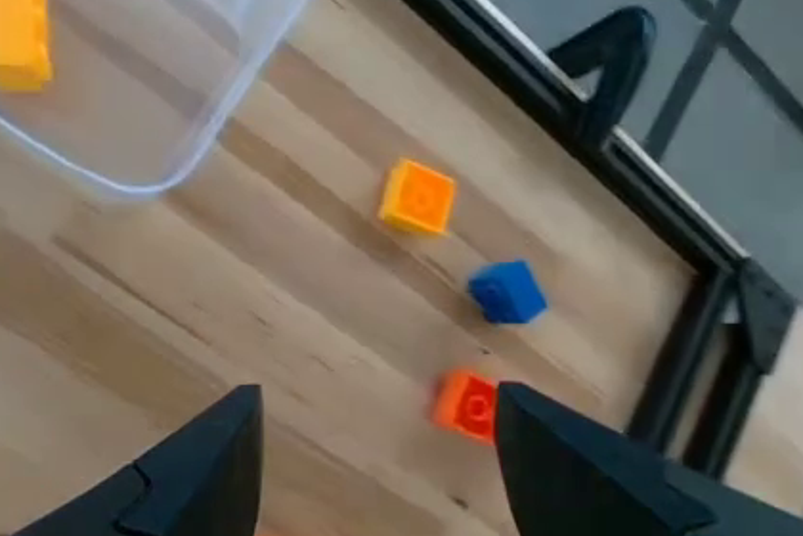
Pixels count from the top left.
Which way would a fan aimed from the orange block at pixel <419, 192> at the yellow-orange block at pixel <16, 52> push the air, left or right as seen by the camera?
Left
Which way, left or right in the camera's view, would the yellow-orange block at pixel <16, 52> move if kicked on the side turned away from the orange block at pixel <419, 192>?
Right
